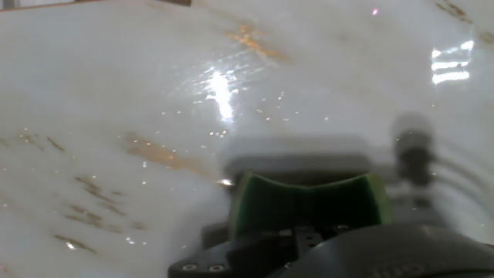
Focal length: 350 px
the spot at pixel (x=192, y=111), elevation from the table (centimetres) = 0.0
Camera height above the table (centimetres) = 22.7
